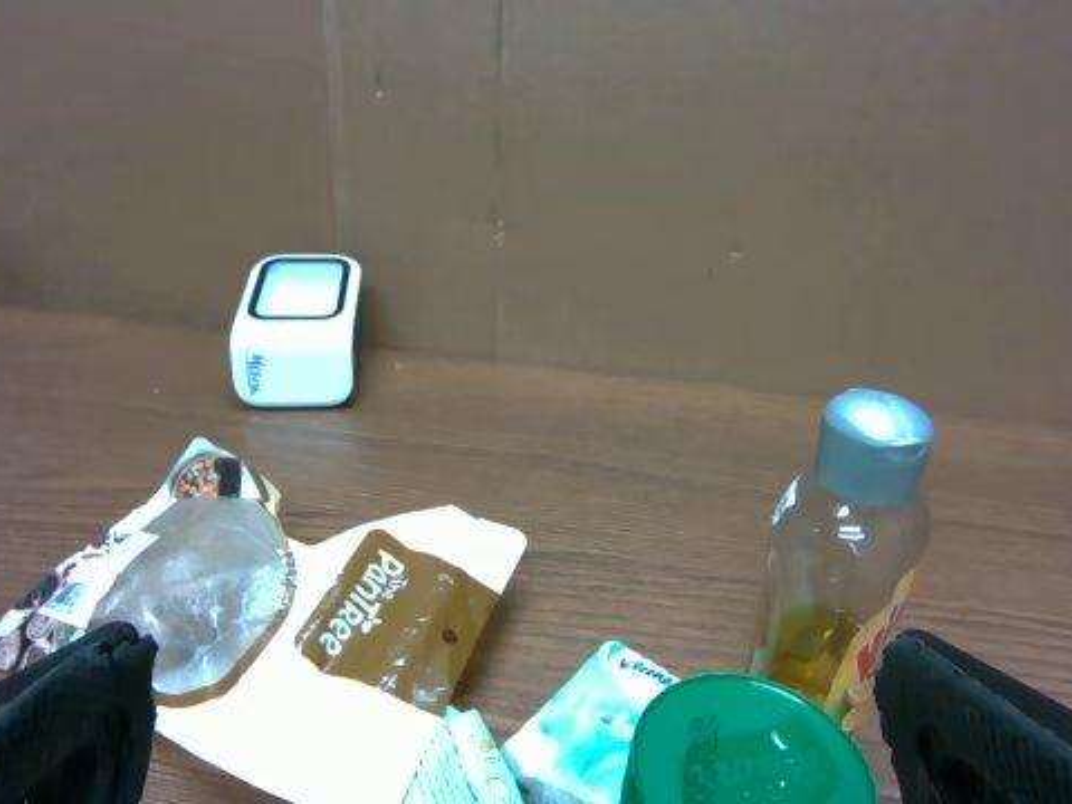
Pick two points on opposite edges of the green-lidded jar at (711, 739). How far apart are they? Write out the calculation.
Real size: about 6.1 cm
Edges: (633, 739), (849, 739)
Apparent size = 849 - 633 = 216 px
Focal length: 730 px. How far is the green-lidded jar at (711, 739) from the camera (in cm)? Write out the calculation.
Distance = focal length * real size / apparent size = 730 * 6.1 / 216 = 20.6 cm
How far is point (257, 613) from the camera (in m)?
0.283
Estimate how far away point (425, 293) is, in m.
0.646
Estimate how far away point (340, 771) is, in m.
0.241
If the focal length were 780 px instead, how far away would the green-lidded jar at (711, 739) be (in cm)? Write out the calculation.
Distance = focal length * real size / apparent size = 780 * 6.1 / 216 = 22.0 cm
